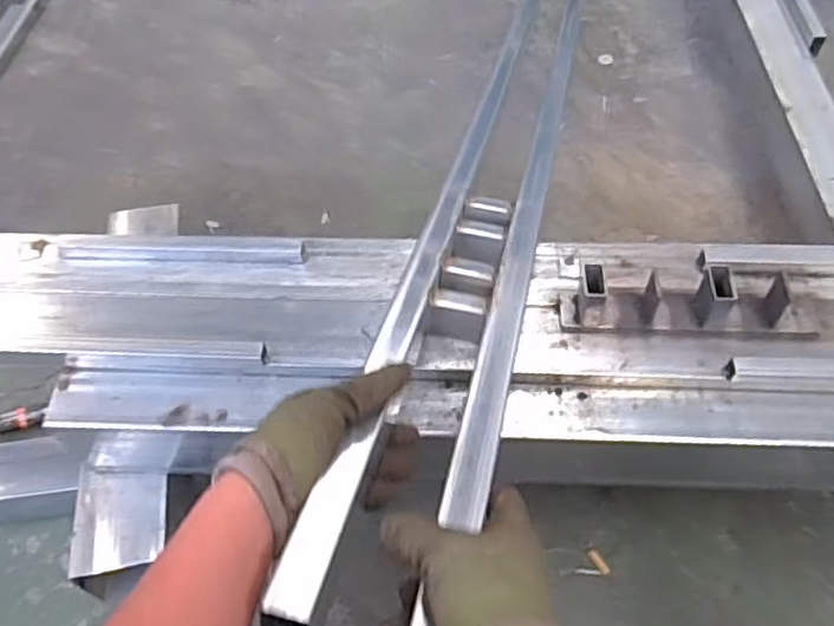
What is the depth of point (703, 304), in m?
0.686
